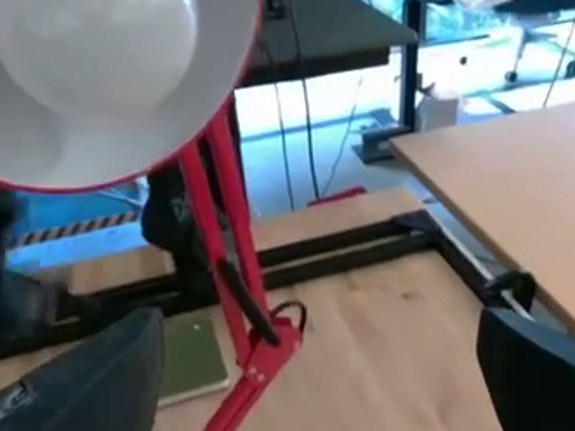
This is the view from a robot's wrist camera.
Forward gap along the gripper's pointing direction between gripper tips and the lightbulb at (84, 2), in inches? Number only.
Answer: 3.2
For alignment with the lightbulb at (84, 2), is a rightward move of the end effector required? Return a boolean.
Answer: false
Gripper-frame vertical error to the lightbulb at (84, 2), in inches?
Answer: up 2.4
